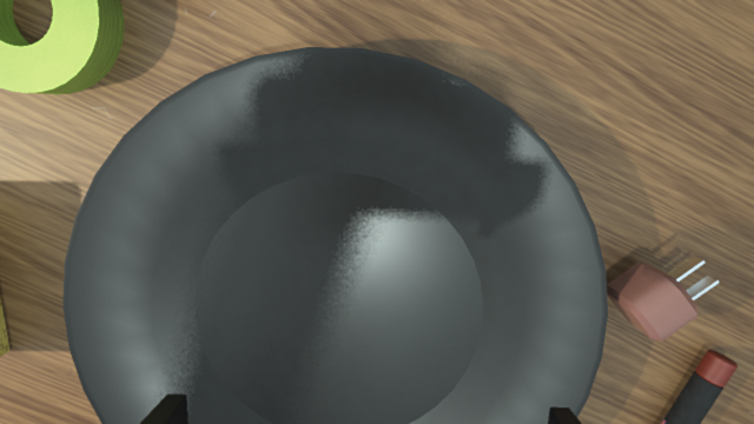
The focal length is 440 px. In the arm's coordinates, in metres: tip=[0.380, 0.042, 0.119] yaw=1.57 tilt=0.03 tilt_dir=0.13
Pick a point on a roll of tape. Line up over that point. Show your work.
Roll of tape: at (65, 48)
Going straight down, the gripper lands at: (372, 273)
Offset right in the image ≈ -0.134 m
Offset up in the image ≈ 0.103 m
Image right, in the arm's axes = (cos(yaw), sin(yaw)) = (cos(1.57), sin(1.57)) = (0.001, 1.000)
Image up, in the arm's axes = (-sin(yaw), cos(yaw)) = (-1.000, 0.001)
Move = offset right * image right + offset up * image up = -0.134 * (0.001, 1.000) + 0.103 * (-1.000, 0.001) = (-0.103, -0.134) m
Target = tip + move = (0.380, 0.042) + (-0.103, -0.134) = (0.277, -0.092) m
Length of the move = sqrt((-0.103)^2 + (-0.134)^2) = 0.169 m
Lined up already (within 0.02 m)? 0.169 >= 0.02, so no
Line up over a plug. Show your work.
Plug: at (659, 297)
Going straight down, the gripper lands at: (372, 273)
Offset right in the image ≈ 0.130 m
Offset up in the image ≈ 0.002 m
Image right, in the arm's axes = (cos(yaw), sin(yaw)) = (cos(1.57), sin(1.57)) = (0.001, 1.000)
Image up, in the arm's axes = (-sin(yaw), cos(yaw)) = (-1.000, 0.001)
Move = offset right * image right + offset up * image up = 0.130 * (0.001, 1.000) + 0.002 * (-1.000, 0.001) = (-0.002, 0.130) m
Target = tip + move = (0.380, 0.042) + (-0.002, 0.130) = (0.378, 0.172) m
Length of the move = sqrt((-0.002)^2 + 0.130^2) = 0.130 m
Lined up already (within 0.02 m)? 0.130 >= 0.02, so no
